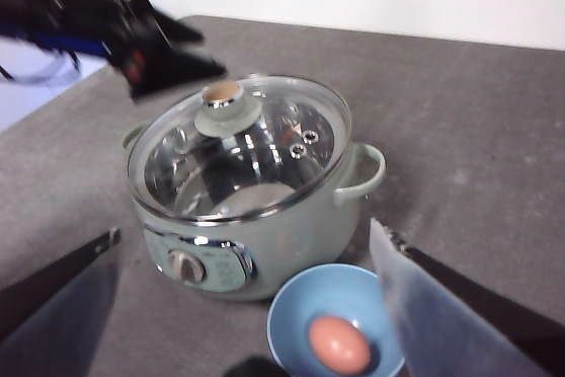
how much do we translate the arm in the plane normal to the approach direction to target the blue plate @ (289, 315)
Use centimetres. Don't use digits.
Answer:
right by four centimetres, then down by twenty-two centimetres
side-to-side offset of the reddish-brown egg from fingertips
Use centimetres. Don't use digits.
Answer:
right by eight centimetres
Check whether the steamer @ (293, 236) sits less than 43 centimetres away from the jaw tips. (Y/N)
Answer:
Y
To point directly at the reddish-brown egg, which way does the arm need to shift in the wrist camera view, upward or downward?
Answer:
down
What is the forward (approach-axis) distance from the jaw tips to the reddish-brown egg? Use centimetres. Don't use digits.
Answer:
nineteen centimetres
